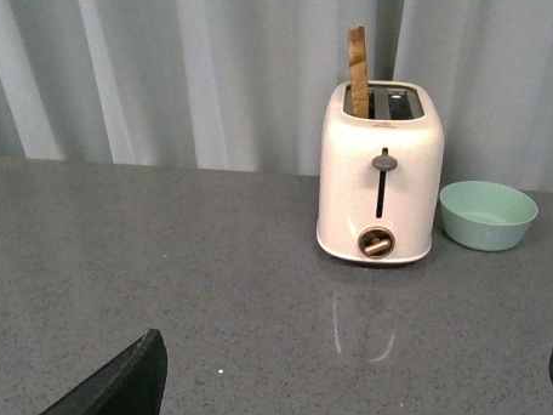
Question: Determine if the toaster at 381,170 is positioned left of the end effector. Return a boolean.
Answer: false

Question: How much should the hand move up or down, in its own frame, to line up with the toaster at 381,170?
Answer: down by 4.0 inches

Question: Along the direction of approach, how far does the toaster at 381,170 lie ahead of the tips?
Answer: 14.5 inches

